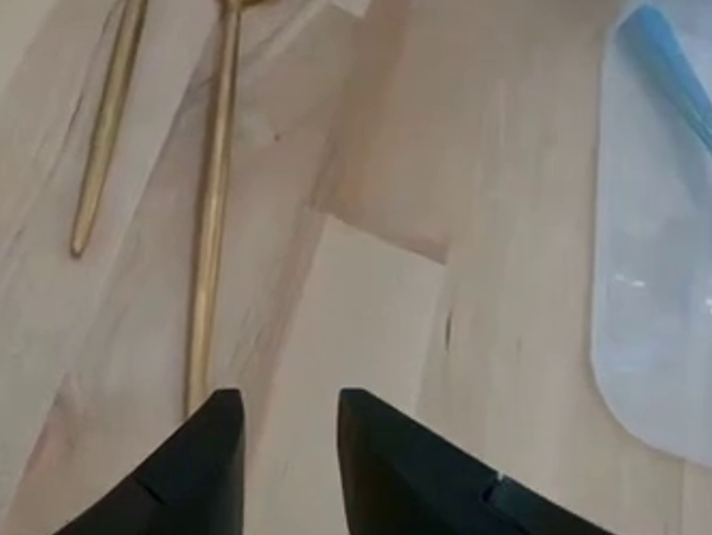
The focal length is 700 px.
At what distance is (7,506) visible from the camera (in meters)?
0.14

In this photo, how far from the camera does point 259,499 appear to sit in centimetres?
17.0

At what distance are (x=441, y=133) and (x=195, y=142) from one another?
85 millimetres

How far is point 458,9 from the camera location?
0.27 m

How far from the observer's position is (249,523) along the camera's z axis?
0.546 feet

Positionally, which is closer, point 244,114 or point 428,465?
point 428,465

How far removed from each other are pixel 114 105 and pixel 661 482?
0.20 m

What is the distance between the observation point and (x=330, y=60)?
23.1cm

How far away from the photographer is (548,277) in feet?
0.78

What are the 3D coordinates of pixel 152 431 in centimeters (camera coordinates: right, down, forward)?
(-5.0, 4.0, 16.4)

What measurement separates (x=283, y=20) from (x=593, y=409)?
156 millimetres

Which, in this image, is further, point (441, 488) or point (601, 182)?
point (601, 182)

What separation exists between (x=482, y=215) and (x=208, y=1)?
0.11m

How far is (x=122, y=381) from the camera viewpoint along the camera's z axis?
0.541ft

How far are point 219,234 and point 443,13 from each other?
0.424ft

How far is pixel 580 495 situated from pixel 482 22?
16.7cm

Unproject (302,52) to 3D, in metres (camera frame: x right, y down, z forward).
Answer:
(-0.018, -0.069, 0.228)

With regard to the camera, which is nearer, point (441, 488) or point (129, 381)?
point (441, 488)

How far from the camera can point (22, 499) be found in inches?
5.73

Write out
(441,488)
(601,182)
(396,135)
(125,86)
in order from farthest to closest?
(601,182) → (396,135) → (125,86) → (441,488)

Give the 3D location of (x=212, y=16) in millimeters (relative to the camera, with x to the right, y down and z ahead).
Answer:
(-46, -79, 218)

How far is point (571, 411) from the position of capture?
220 mm

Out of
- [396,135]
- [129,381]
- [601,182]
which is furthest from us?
[601,182]
